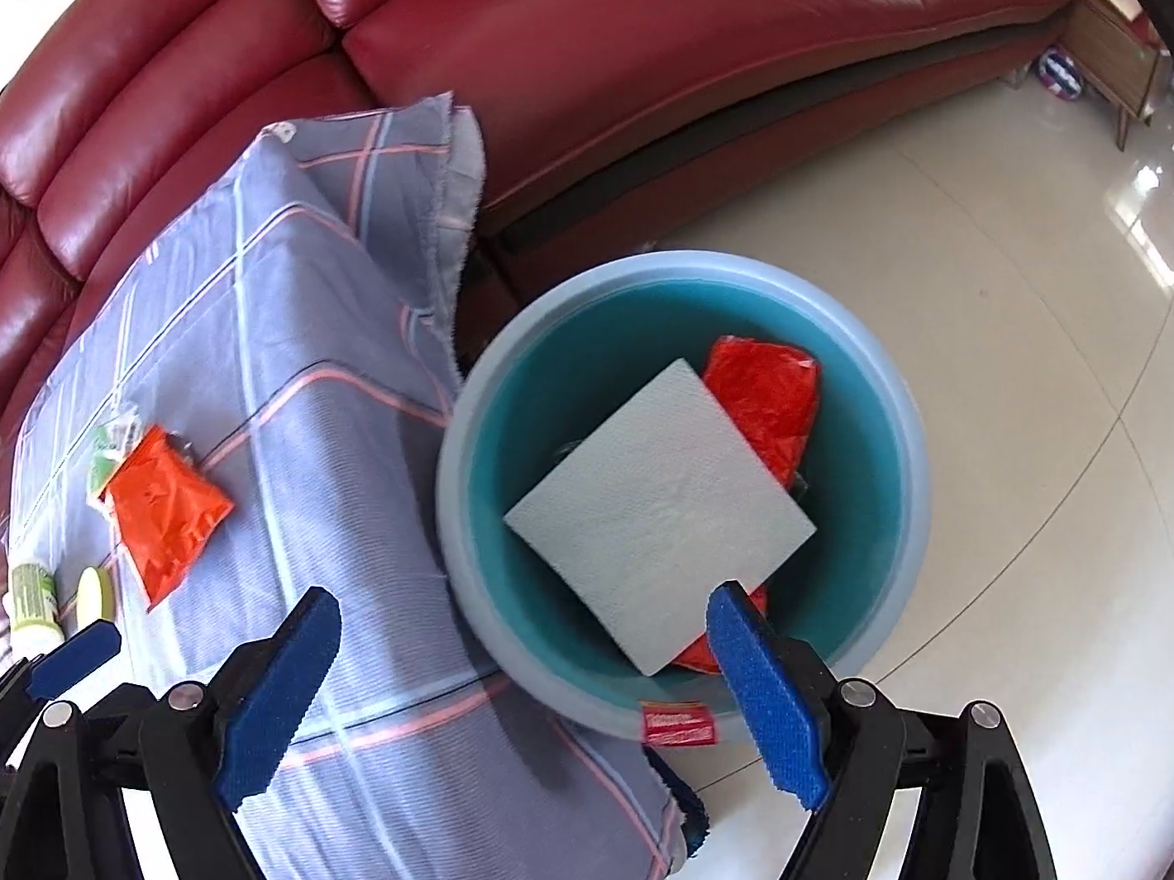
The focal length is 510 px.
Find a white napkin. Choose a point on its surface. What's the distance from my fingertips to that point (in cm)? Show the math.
Where the fingertips would meet: at (528, 596), depth ≈ 12.9 cm
White napkin: at (665, 511), depth ≈ 27.5 cm
Ahead = object depth - fingertip depth = 27.5 - 12.9 = 14.6 cm
Right of the fingertips ≈ 7.7 cm
Down from the fingertips ≈ -0.6 cm
Straight-line distance = √(ahead² + right² + down²) = √(14.6² + 7.7² + (-0.6)²) = 16.5 cm
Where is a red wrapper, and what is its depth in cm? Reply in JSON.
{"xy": [764, 403], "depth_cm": 26.4}
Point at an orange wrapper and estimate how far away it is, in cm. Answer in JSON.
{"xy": [164, 502], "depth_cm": 21.8}
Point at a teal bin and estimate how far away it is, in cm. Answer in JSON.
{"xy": [698, 267], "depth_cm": 23.4}
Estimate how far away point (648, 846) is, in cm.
22.0
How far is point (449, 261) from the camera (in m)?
0.426
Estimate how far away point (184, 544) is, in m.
0.212
